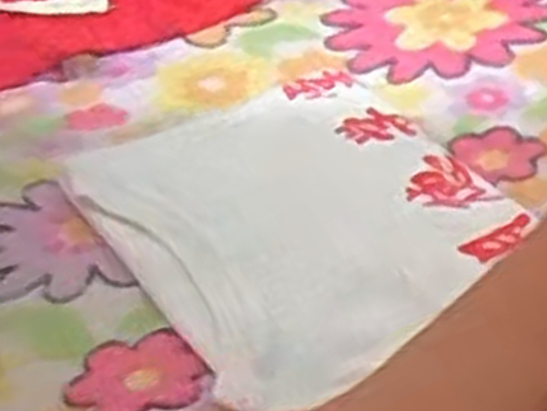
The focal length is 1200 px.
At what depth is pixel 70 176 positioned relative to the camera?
0.627 meters

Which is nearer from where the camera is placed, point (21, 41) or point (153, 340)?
point (153, 340)

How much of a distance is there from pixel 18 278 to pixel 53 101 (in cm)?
15.2

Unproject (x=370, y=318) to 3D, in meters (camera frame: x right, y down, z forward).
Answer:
(0.046, 0.053, 0.565)

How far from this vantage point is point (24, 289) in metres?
0.598

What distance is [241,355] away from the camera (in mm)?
553

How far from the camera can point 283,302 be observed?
1.898 feet

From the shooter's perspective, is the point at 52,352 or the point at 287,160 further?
the point at 287,160

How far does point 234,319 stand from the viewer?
1.874 feet

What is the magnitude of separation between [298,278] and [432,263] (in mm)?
66

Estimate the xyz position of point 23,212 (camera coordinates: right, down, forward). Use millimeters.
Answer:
(-132, 3, 645)

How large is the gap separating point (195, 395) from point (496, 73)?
0.302 metres

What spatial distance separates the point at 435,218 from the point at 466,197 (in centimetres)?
2.3

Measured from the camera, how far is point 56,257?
61.4cm

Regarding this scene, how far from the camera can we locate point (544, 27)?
76.1 cm

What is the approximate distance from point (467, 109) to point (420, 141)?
0.207 ft

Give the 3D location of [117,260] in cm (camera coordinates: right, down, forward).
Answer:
(-7.8, 2.7, 60.8)

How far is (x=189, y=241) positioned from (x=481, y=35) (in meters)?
0.260

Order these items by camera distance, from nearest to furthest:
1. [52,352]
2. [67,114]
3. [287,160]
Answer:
[52,352]
[287,160]
[67,114]

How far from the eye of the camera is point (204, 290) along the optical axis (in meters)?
0.585

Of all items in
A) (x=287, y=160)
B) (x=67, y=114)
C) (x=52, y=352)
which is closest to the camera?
(x=52, y=352)

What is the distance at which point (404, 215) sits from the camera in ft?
2.023

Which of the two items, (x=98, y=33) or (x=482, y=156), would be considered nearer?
(x=482, y=156)
